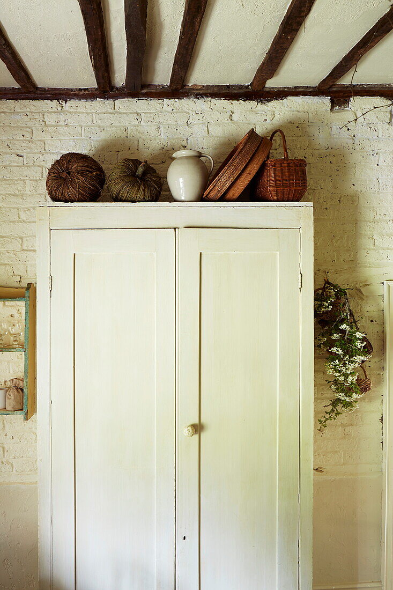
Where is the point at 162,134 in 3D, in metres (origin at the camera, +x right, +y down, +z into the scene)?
(-0.17, -0.79, 1.98)

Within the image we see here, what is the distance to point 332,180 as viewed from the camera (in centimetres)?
201

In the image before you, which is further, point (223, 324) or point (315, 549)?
point (315, 549)

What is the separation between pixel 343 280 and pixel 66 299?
1.33 metres

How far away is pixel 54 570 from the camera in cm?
156

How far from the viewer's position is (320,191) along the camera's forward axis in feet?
6.59

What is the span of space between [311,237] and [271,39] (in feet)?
2.57

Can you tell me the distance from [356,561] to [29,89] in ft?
9.21

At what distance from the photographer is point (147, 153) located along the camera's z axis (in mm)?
1980

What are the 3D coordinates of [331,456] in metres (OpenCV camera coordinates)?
(0.68, 0.81, 2.00)

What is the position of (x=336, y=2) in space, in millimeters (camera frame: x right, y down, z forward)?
(470, -980, 1340)

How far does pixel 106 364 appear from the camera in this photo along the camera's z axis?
5.21 feet

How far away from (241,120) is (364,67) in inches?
23.0

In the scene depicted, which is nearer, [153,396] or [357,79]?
[153,396]

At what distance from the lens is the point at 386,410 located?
6.53 feet

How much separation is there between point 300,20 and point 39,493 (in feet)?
6.62

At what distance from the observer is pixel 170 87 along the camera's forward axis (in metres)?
1.89

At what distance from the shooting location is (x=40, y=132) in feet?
6.44

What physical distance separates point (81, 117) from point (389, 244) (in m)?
1.66

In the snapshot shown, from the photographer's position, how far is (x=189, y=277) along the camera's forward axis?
157cm
